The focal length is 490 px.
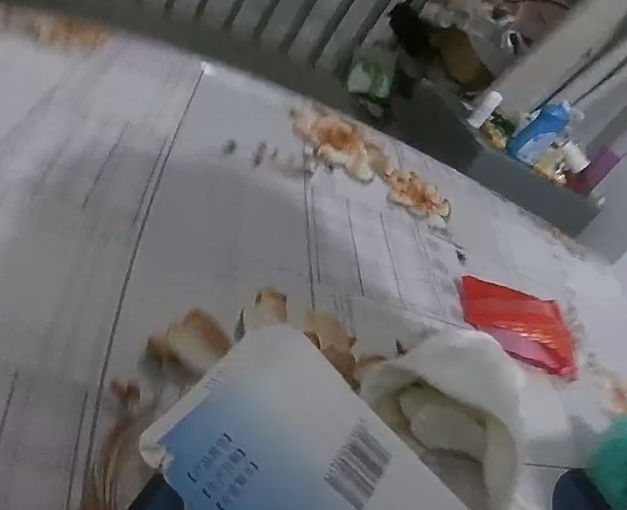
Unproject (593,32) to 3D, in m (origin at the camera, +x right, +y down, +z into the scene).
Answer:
(0.790, -0.707, 1.186)

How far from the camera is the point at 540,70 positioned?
1.290m

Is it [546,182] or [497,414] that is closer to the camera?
[497,414]

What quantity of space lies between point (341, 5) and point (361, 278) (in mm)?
2219

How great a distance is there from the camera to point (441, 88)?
1.254 metres

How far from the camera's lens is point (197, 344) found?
21.4cm

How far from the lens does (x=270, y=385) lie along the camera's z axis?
141mm

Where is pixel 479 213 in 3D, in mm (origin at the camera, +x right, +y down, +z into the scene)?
(164, -45, 473)

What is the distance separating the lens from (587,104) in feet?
4.536

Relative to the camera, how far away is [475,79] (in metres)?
1.507

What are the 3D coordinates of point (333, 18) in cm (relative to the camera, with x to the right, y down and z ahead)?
(6.4, -115.6, 219.9)

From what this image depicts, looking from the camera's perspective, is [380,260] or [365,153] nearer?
[380,260]

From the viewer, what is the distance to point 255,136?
378 mm

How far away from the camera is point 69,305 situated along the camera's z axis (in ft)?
0.645

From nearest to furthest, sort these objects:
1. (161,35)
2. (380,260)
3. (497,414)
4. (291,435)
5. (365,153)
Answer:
(291,435)
(497,414)
(380,260)
(365,153)
(161,35)

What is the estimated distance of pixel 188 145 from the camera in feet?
1.083

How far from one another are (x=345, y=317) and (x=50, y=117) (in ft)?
0.766

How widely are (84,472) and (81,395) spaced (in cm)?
3.2

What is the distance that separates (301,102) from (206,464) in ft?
1.322

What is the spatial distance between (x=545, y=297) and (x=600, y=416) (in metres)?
0.136

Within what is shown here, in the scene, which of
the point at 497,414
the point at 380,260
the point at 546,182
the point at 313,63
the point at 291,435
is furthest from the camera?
the point at 313,63

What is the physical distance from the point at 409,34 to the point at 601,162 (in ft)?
2.961

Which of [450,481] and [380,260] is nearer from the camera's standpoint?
[450,481]
